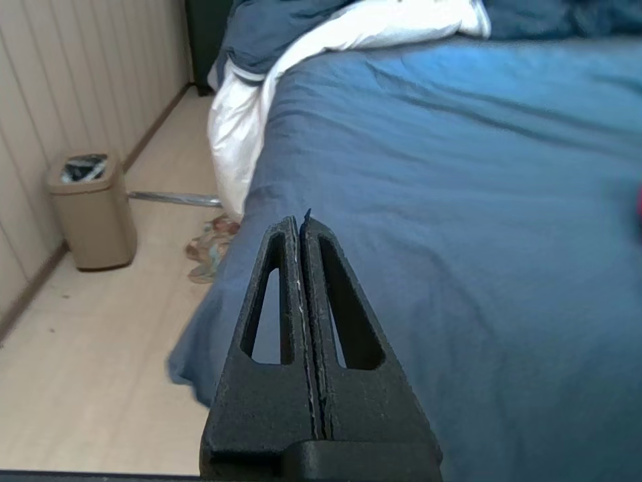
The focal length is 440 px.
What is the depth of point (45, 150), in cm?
102.9
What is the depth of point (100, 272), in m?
1.053
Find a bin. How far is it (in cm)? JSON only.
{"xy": [90, 203], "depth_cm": 96.7}
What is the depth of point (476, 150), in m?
0.521
